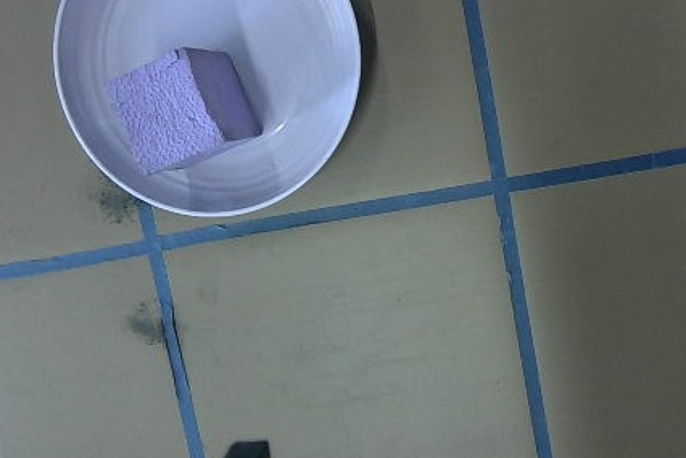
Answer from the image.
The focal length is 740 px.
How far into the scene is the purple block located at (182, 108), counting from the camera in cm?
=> I'd say 42.4 cm.
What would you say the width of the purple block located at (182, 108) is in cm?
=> Looks like 7.5 cm.
